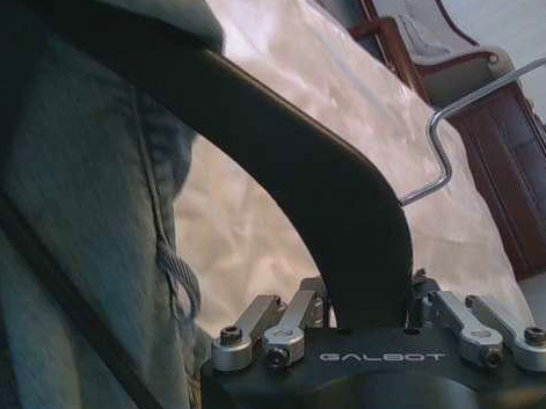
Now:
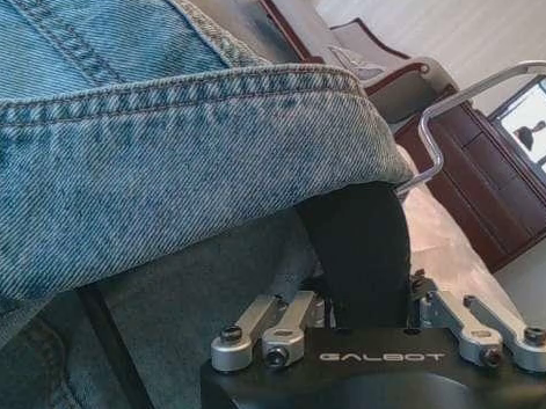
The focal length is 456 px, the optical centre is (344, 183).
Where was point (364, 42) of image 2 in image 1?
[436, 18]
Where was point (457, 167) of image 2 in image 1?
[500, 168]
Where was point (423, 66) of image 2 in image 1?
[493, 56]
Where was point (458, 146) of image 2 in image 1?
[507, 147]
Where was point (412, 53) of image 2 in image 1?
[482, 41]
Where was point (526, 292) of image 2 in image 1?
[537, 311]
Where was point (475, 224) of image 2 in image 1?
[504, 230]
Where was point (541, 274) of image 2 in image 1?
out of view
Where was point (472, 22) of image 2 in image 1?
out of view
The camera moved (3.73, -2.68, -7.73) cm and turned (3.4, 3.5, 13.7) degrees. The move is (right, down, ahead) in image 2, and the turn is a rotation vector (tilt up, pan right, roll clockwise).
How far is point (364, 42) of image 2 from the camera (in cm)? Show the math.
In image 1: (436, 18)
Lens distortion: small
With the camera's turn undone = (436, 18) rotated by (-3.4, -3.5, -13.7) degrees = (369, 36)
Parallax in y = 36 - 42 = -6 px, too small to triangulate
Estimated depth ≈ 373.4 cm
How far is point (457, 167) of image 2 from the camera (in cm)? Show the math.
In image 1: (500, 168)
Lens distortion: small
With the camera's turn undone = (500, 168) rotated by (-3.4, -3.5, -13.7) degrees = (465, 162)
Parallax in x = 465 - 457 = 8 px, too small to triangulate
Estimated depth ≈ 299.3 cm
